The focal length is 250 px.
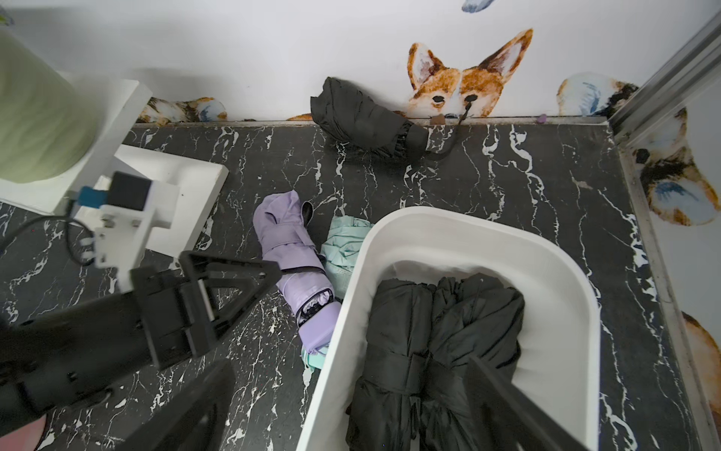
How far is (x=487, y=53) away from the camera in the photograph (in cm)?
33.5

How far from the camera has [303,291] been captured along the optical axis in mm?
263

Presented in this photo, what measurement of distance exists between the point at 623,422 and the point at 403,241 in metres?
0.278

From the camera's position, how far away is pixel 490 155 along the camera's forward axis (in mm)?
370

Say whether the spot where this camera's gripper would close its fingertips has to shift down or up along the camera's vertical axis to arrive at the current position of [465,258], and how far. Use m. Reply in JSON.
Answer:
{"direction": "up", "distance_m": 0.024}

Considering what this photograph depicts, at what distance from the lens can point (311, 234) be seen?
366mm

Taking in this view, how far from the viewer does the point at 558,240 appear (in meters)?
0.316

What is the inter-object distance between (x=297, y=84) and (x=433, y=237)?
0.325m

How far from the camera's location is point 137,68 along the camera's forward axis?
408 millimetres

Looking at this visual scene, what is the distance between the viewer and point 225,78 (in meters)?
0.406

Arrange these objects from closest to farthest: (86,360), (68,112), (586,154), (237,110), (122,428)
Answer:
(86,360) < (68,112) < (122,428) < (586,154) < (237,110)

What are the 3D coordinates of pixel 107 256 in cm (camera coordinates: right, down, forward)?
(-19.1, 2.0, 19.9)

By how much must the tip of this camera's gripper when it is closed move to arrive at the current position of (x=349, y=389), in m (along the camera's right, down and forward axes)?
(-0.001, 0.100, 0.157)

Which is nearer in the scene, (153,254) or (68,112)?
(68,112)

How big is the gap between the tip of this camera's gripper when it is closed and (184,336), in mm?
142

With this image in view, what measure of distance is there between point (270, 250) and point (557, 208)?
37.1cm

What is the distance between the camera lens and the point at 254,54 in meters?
0.365

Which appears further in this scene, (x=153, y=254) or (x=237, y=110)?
(x=237, y=110)

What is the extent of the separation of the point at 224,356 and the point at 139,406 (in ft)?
0.389

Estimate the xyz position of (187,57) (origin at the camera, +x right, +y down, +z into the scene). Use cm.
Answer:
(-24.5, -24.1, 38.1)

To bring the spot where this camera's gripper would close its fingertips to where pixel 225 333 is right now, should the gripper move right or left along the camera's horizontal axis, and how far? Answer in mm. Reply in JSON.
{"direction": "left", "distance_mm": 89}

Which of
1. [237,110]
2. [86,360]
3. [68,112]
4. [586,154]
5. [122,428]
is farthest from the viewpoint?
[237,110]

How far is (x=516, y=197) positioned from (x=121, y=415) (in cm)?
57.4

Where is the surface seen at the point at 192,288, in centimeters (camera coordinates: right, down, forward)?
(-11.2, 3.9, 17.9)

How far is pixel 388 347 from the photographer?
0.246m

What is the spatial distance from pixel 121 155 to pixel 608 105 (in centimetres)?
79.5

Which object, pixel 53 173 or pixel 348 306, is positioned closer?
pixel 348 306
